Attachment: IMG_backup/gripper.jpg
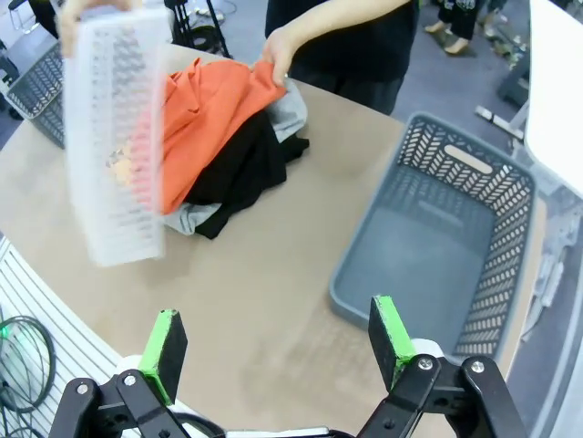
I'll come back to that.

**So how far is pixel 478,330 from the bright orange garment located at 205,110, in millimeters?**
About 475 mm.

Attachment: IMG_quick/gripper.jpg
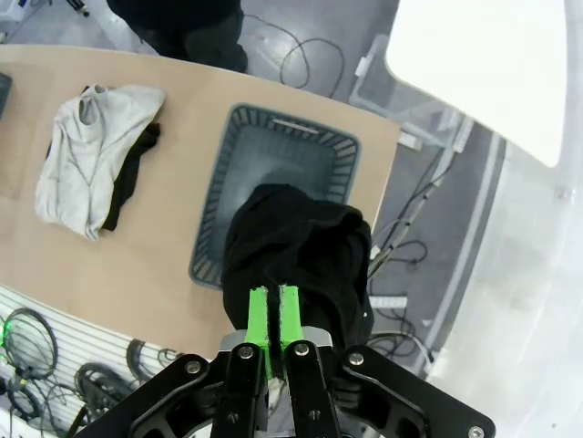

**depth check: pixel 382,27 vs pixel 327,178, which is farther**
Pixel 382,27.

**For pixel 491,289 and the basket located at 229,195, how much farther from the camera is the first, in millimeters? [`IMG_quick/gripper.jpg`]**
About 818 mm.

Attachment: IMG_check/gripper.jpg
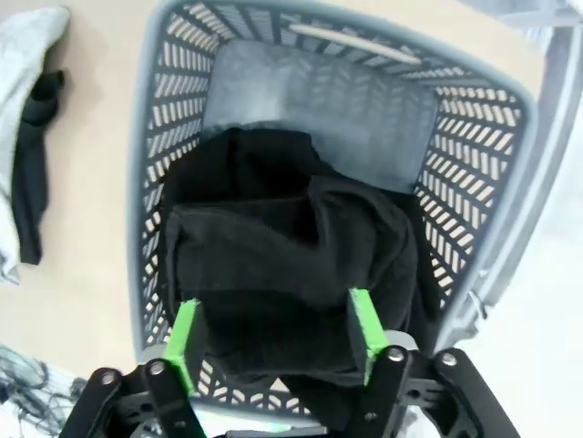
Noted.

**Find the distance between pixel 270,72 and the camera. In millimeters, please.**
About 256 mm.

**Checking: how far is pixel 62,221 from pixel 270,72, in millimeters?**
About 276 mm.

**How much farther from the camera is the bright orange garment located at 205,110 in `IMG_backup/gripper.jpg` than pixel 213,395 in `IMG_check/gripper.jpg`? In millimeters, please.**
156 mm.

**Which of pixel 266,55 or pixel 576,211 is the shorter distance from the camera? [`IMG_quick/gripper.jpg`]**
Pixel 576,211.

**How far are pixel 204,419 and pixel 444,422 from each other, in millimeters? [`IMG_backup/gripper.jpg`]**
About 347 mm.

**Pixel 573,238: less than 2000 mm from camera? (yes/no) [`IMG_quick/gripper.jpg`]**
Yes.

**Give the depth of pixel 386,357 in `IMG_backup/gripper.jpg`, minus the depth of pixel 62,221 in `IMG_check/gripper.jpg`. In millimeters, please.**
-202 mm.

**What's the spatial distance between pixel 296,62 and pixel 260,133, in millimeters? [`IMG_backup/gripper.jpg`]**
About 367 mm.

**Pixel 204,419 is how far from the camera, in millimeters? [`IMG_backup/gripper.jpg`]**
About 400 mm.

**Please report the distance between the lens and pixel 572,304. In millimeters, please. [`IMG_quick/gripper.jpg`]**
About 942 mm.

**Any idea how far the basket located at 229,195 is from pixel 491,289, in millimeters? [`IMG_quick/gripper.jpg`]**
About 1449 mm.

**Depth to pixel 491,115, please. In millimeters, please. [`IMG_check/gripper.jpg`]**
About 194 mm.

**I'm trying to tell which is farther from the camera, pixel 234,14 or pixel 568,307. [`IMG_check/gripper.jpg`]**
Pixel 568,307.

